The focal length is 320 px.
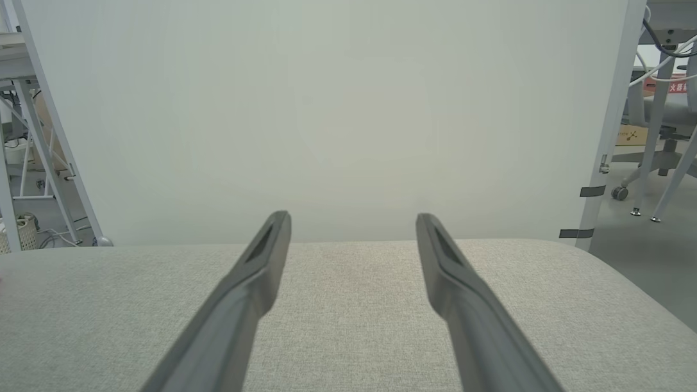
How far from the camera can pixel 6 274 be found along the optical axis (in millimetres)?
460

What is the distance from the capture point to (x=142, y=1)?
588 millimetres

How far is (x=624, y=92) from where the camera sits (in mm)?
548

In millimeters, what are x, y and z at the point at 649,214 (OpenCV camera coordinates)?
(1381, 87, 1427)

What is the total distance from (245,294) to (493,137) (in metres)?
0.622

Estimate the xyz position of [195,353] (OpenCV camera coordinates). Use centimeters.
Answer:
(-3.0, 3.1, 6.1)

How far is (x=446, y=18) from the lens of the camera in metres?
0.536

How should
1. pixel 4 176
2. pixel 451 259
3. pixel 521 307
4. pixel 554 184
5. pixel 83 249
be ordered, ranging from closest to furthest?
1. pixel 451 259
2. pixel 521 307
3. pixel 83 249
4. pixel 554 184
5. pixel 4 176

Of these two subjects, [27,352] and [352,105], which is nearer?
[27,352]

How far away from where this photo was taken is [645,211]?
145.9 centimetres

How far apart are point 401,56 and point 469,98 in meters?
0.148

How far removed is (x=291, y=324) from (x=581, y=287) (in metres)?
0.351

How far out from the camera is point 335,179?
679 millimetres

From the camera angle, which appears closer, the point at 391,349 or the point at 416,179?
the point at 391,349

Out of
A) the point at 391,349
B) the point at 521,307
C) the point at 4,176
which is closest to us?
the point at 391,349

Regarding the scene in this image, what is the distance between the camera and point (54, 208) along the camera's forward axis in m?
1.771

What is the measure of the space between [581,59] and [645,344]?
0.460 meters

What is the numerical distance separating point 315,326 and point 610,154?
632mm

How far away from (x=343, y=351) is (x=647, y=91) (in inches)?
76.43

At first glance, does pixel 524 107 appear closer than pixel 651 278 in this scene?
Yes

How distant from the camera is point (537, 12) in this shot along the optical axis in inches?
20.31

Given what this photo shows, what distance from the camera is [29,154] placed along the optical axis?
2.040m

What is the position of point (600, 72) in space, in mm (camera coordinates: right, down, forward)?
(438, -215, 539)
